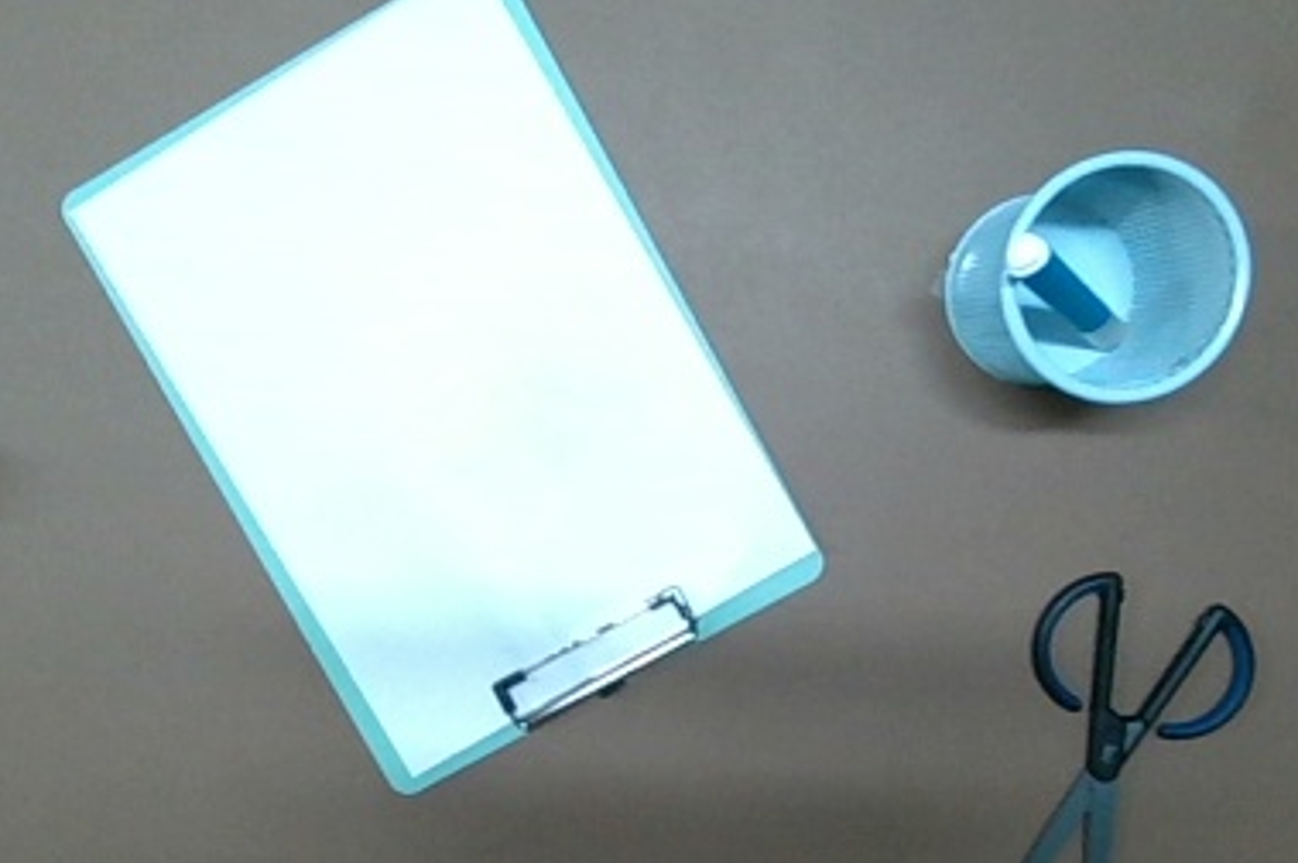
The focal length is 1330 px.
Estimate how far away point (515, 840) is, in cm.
61.2
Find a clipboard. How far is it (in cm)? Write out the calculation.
Pixel: (392, 289)
Edge pixels: (273, 72), (614, 686)
Span in pixels = sqrt((614 - 273)**2 + (686 - 72)**2) = 702 px
Actual span ~ 30.8 cm
Distance = focal length * actual span / span in pixels = 1330 * 30.8 / 702 = 58.4 cm
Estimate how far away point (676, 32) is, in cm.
56.8
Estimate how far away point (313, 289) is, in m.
0.587
